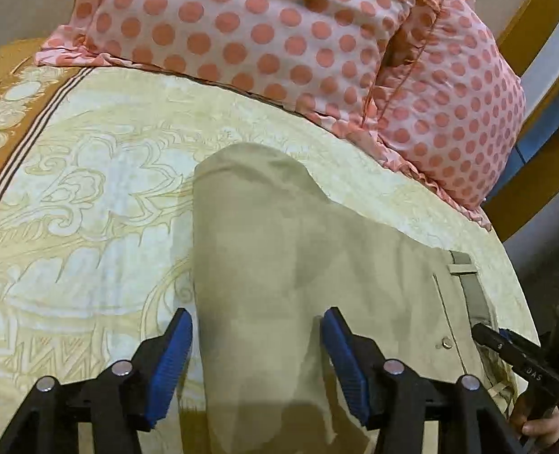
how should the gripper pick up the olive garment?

Pinch a fold of the fabric and lift slowly so the sheet underneath doesn't come up with it.

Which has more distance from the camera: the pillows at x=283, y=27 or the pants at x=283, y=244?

The pillows

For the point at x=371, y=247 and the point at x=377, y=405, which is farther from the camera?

The point at x=371, y=247

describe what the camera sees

An olive-khaki garment, apparently pants, lies on a cream patterned bed cover with pink dotted pillows behind it and dark gripper fingers at the bottom edge.

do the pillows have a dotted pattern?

Yes, they do.

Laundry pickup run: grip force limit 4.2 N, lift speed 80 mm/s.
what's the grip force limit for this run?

The grip force limit is 4.2 N.

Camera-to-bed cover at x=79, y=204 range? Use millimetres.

Roughly 140 mm

